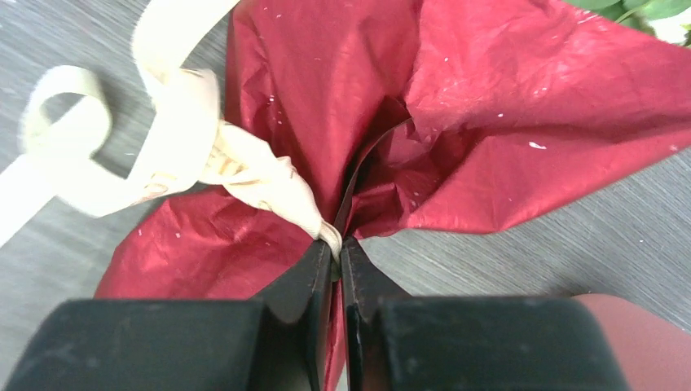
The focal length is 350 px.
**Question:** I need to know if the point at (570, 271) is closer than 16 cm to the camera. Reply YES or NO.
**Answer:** NO.

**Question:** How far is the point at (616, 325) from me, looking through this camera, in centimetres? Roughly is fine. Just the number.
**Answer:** 22

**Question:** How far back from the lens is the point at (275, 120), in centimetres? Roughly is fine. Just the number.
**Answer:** 17

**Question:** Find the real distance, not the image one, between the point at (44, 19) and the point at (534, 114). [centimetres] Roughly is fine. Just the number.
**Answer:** 26

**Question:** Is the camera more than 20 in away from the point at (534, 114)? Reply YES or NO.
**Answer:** NO.

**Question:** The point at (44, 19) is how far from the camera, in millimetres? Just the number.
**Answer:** 180

